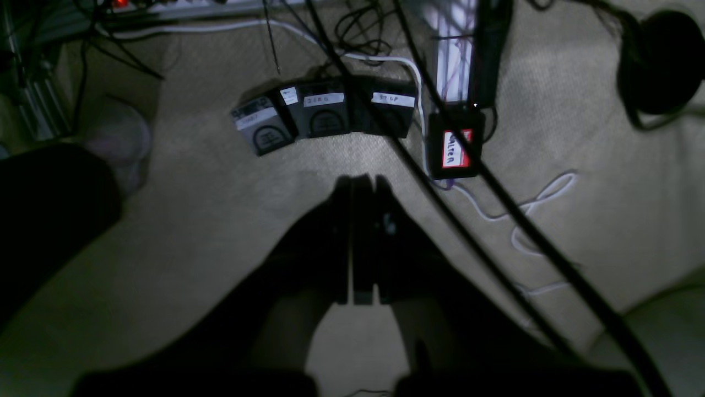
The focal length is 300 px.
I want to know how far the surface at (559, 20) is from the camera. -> 33.0 cm or so.
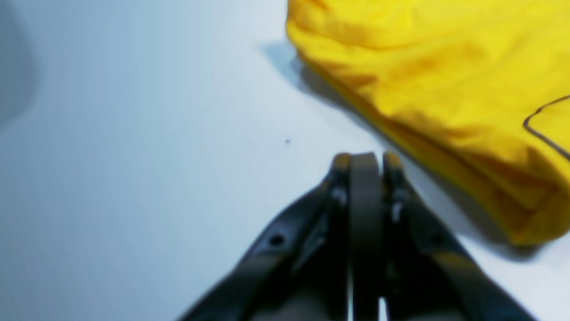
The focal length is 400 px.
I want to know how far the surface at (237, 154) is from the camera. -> 25.4 cm or so.
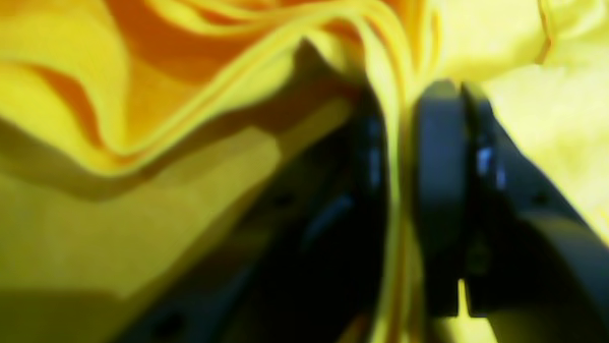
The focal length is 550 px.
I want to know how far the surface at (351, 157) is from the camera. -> 9.4 cm or so.
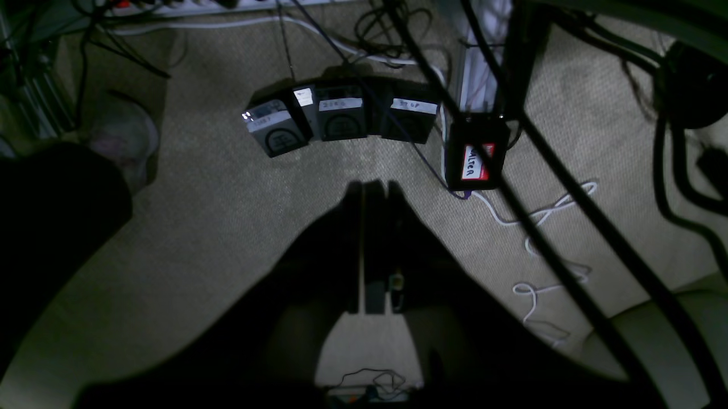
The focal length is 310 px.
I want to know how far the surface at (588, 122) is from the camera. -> 41.8 cm or so.
